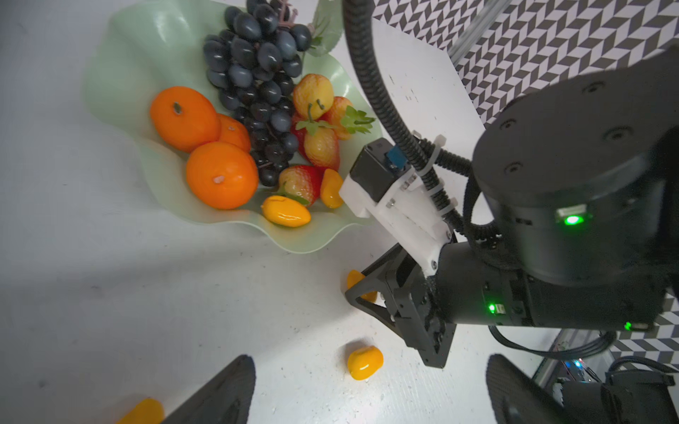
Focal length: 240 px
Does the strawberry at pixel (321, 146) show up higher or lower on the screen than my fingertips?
Higher
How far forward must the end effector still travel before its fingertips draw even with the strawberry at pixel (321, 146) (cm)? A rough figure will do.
17 cm
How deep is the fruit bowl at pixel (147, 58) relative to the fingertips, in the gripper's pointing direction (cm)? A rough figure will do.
14 cm
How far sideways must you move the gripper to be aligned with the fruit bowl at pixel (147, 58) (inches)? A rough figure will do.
Left: 6 in
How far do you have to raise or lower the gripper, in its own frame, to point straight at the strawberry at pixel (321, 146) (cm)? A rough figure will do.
Up: 5 cm
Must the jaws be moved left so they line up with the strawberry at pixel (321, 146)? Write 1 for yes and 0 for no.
1
